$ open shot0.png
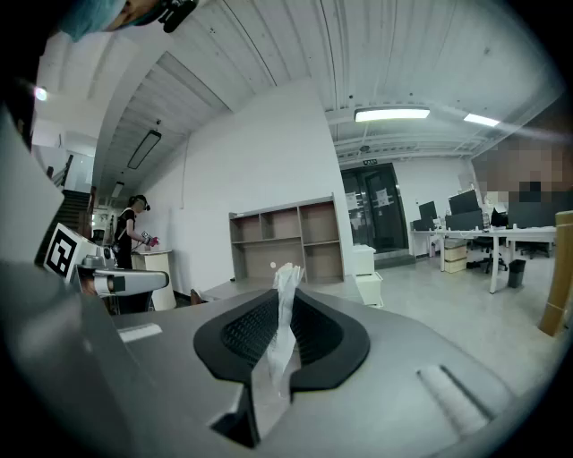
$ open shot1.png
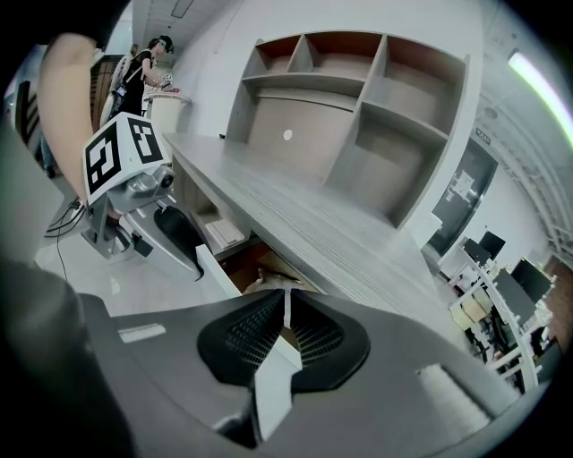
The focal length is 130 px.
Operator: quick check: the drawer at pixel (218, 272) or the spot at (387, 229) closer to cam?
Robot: The drawer at pixel (218, 272).
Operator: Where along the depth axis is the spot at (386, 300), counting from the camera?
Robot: Approx. 100mm.
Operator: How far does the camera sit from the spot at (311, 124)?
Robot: Approx. 479mm.
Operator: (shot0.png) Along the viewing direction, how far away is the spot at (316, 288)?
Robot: Approx. 787mm.
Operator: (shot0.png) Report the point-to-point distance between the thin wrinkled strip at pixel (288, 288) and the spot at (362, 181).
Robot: Approx. 4061mm.
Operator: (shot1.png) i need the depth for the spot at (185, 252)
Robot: Approx. 128mm.
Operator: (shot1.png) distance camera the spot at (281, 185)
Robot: Approx. 260mm.
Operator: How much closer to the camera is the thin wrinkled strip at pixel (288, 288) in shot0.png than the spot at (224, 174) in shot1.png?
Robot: 116mm.
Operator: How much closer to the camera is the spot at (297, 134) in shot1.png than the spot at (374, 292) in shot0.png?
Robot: 561mm.
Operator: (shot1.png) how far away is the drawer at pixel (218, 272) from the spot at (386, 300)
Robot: Approx. 164mm.
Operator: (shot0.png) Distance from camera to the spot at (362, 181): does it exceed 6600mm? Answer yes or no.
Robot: No.
